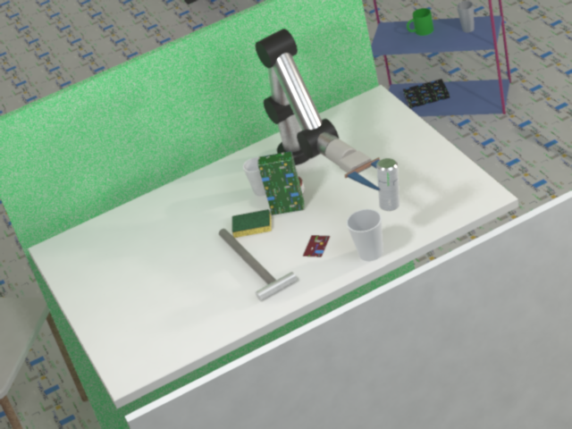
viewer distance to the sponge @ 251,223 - 3.6 m
